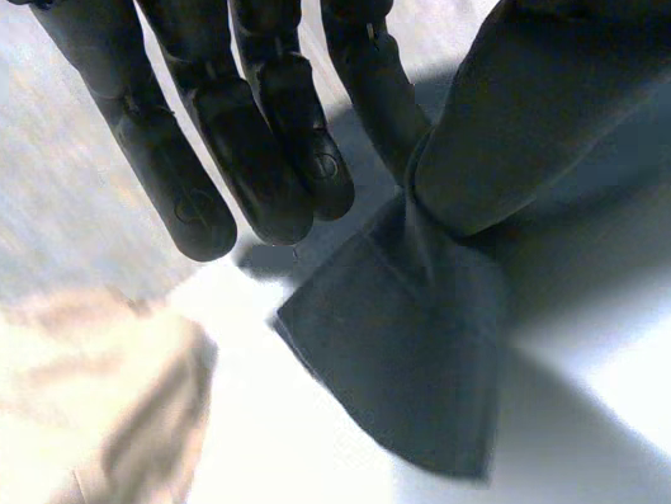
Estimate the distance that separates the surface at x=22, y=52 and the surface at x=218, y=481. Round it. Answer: approx 22 in
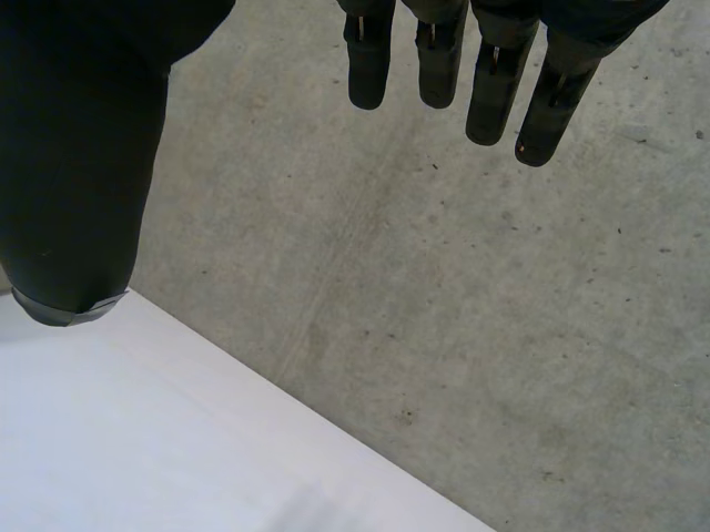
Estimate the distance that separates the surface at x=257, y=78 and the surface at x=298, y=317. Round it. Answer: approx 16 in
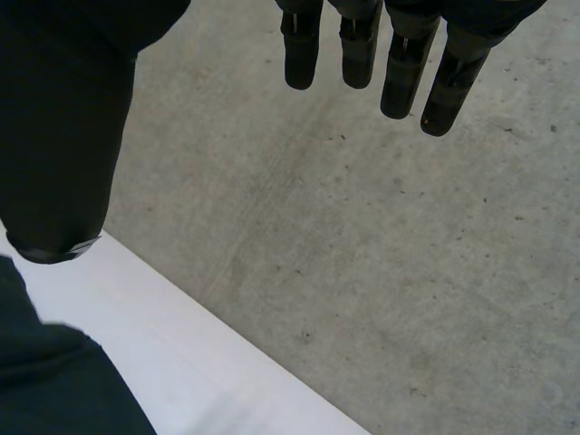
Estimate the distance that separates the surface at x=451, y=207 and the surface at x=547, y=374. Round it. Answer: approx 12 in
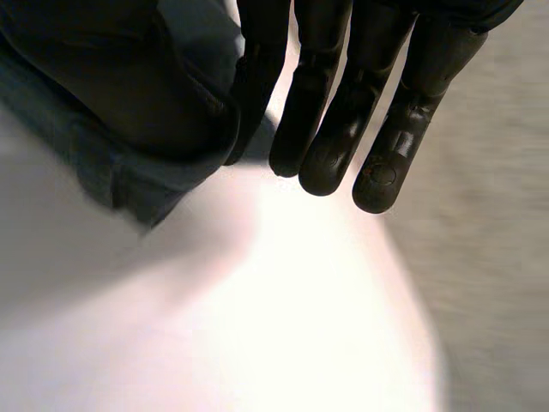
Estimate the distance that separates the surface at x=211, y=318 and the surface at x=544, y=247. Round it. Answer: approx 23 in
